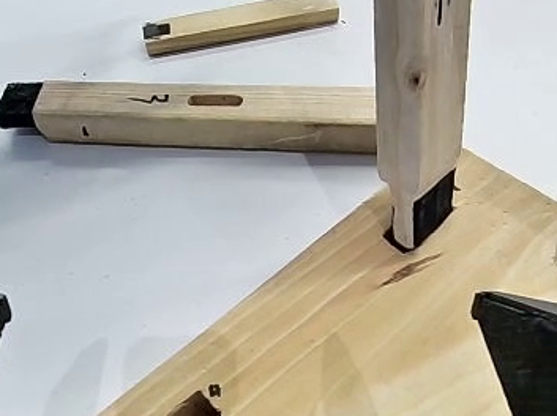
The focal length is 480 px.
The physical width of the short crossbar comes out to 2.8 centimetres.
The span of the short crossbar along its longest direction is 13.4 centimetres.
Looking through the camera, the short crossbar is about 32.4 centimetres away.
